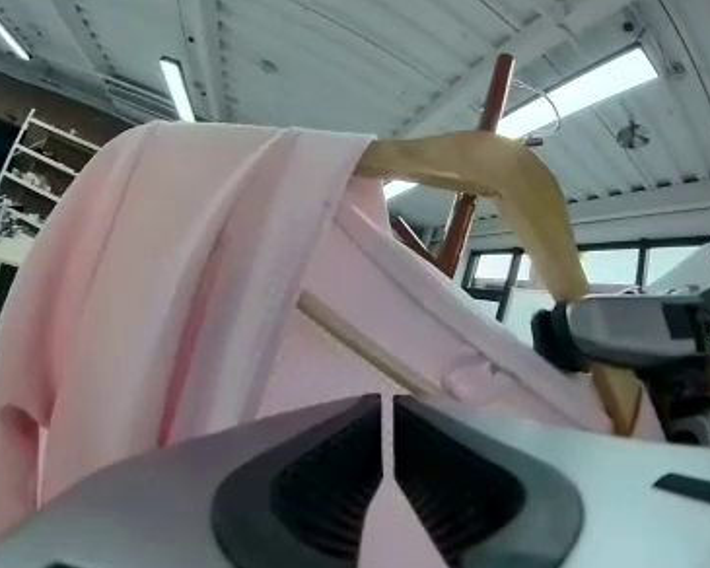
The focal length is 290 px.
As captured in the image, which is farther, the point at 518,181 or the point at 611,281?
the point at 611,281

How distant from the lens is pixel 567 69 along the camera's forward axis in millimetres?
1237

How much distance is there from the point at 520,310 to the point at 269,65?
372.8 cm

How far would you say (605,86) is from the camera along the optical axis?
91.2cm

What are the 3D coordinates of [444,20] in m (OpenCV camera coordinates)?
(0.481, -1.530, 1.272)

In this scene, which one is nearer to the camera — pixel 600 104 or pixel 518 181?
pixel 518 181

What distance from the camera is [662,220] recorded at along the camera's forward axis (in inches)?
73.55

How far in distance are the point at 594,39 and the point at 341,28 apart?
1565 mm

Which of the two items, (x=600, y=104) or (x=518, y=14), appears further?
(x=600, y=104)

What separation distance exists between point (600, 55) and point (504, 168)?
6.437 ft

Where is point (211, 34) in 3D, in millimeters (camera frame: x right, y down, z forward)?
(-1178, -1892, 1737)

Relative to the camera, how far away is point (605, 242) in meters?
2.47

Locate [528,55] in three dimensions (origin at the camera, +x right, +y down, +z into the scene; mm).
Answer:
(886, -1203, 1118)

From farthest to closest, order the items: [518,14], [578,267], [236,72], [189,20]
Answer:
1. [236,72]
2. [189,20]
3. [518,14]
4. [578,267]

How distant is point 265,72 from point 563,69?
2407 millimetres

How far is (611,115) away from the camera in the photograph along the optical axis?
55.52 inches

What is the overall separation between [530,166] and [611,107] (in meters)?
2.33

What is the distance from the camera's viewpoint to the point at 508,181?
134 mm

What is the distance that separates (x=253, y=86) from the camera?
2.53m

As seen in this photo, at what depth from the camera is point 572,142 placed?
188.1 cm

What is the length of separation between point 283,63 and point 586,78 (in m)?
2.24

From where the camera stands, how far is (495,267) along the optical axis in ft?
11.79

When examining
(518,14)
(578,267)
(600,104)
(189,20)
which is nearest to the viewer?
(578,267)
